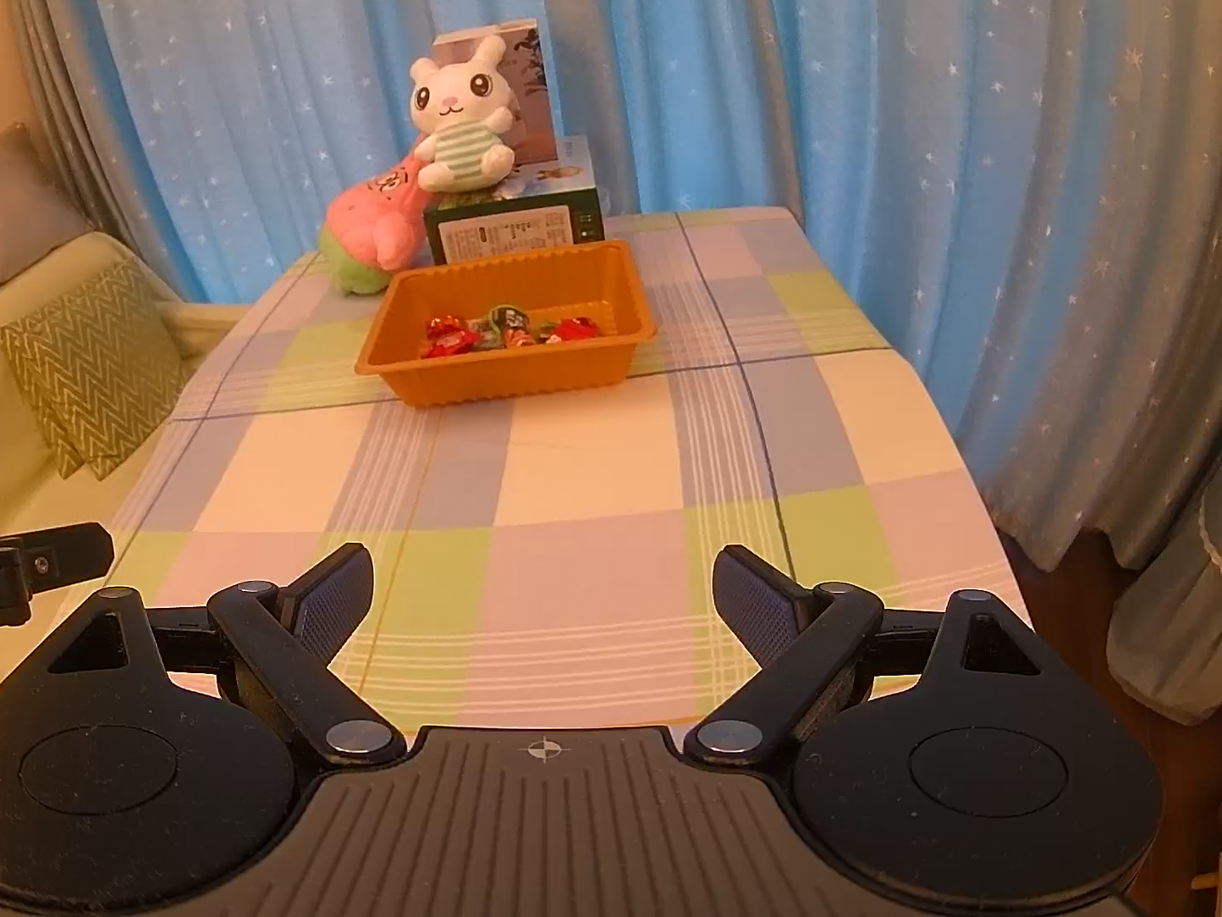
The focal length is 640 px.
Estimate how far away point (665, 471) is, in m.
0.51
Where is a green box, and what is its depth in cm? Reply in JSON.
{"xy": [547, 204], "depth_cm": 69.8}
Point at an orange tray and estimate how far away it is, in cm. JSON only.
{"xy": [585, 280], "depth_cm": 71.8}
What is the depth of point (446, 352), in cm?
62.3
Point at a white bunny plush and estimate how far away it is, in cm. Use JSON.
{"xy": [458, 104], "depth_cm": 67.2}
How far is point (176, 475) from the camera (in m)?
0.60
